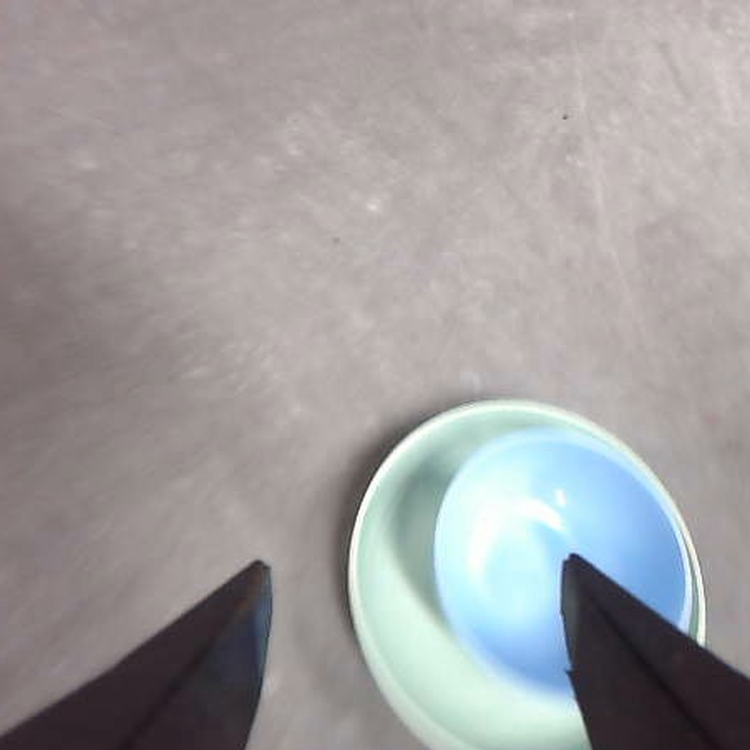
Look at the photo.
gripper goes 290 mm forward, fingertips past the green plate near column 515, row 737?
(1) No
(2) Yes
2
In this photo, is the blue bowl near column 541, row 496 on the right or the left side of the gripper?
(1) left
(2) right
2
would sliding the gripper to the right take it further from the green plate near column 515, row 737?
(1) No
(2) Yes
1
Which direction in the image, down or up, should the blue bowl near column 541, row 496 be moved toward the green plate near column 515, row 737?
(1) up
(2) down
2
